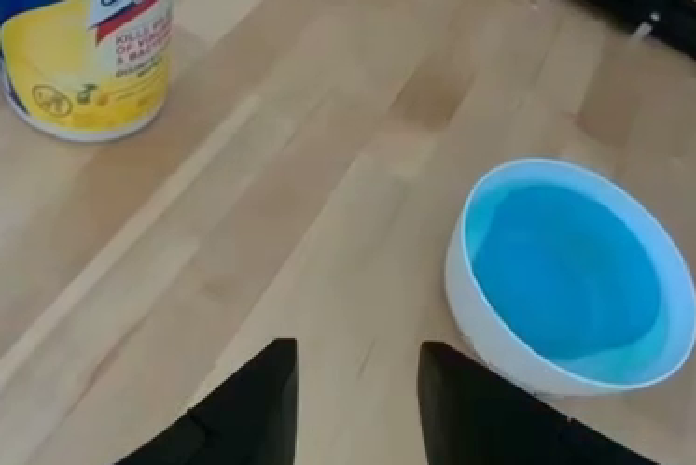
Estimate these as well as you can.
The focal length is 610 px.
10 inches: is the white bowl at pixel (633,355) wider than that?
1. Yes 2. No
2.
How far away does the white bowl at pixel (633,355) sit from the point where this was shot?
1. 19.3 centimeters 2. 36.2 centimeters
2.
